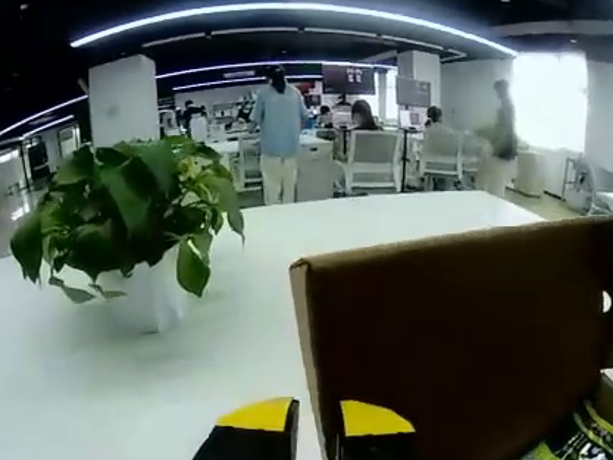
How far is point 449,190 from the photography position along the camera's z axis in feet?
11.07

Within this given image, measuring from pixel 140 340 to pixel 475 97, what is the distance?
611.9 centimetres

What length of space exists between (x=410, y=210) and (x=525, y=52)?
207.27 inches

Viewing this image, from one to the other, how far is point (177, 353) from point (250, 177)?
2.70 meters

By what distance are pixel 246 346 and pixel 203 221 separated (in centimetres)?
18.8

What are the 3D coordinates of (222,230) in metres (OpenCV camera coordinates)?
(-0.228, -0.002, 0.822)

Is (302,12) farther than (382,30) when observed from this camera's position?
No

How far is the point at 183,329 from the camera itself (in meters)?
0.44

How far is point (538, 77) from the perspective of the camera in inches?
137.91

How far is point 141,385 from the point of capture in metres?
0.32

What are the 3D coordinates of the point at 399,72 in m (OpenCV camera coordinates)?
(1.820, -3.213, 5.488)

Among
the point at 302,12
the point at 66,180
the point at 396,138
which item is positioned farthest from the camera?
the point at 302,12

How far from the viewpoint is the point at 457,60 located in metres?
5.01

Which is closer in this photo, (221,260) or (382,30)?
(221,260)

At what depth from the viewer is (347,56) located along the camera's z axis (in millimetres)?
5599

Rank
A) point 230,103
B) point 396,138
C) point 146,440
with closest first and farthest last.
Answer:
point 146,440 < point 396,138 < point 230,103

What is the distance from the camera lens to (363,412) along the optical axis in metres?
0.09

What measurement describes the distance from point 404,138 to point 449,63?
3401 millimetres

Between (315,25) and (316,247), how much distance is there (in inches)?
190.06

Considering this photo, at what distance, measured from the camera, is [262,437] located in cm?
7.4

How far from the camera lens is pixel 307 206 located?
970 mm

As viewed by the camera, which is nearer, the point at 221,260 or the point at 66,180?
the point at 66,180

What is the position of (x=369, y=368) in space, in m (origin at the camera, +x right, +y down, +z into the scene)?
(0.024, 0.053, 0.109)
